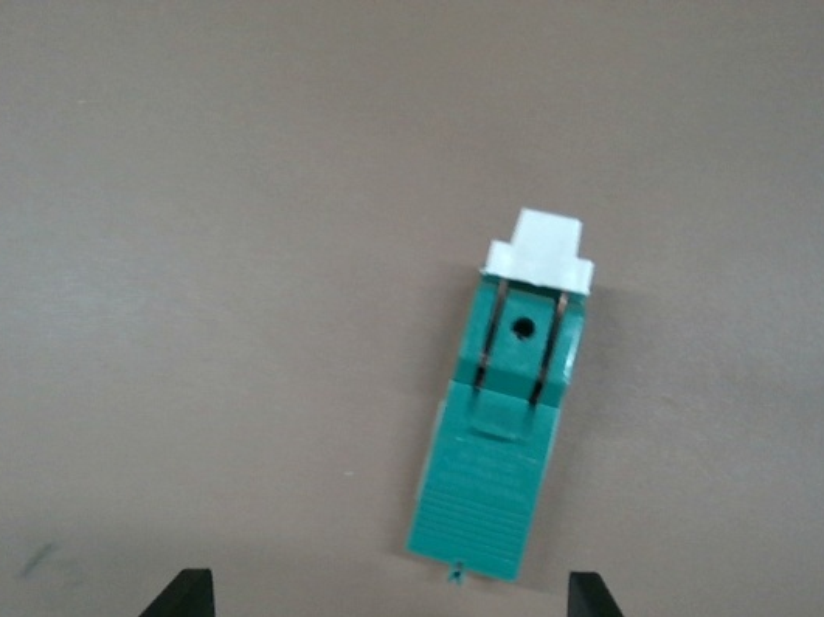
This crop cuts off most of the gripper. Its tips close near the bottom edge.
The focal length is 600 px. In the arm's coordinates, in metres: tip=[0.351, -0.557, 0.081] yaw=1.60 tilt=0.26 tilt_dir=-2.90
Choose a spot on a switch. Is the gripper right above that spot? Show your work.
Switch: at (506, 434)
Spot straight below the gripper: (417, 561)
Error right in the image ≈ 0.036 m
Error up in the image ≈ 0.050 m
Image right, in the arm's axes = (cos(yaw), sin(yaw)) = (cos(1.60), sin(1.60)) = (-0.029, 1.000)
Image up, in the arm's axes = (-sin(yaw), cos(yaw)) = (-1.000, -0.029)
Move = error right × image right + error up × image up = 0.036 × (-0.029, 1.000) + 0.050 × (-1.000, -0.029) = (-0.051, 0.035) m
Goal = tip + move = (0.351, -0.557) + (-0.051, 0.035) = (0.300, -0.522) m
Length of the move = √((-0.051)² + 0.035²) = 0.062 m
Lined up (within 0.02 m)? 0.062 ≥ 0.02, so no
